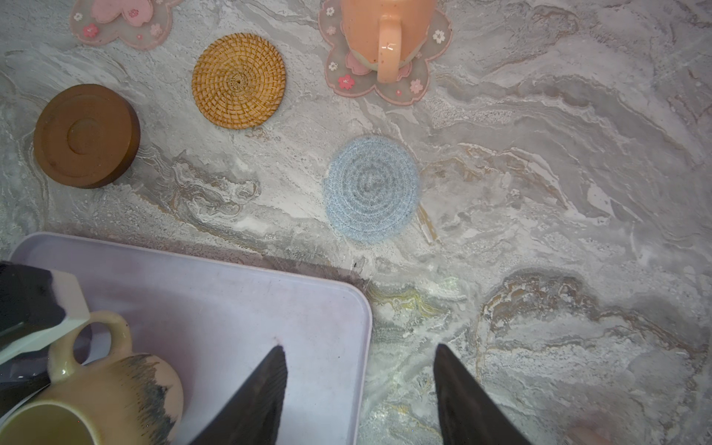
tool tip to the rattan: 304mm
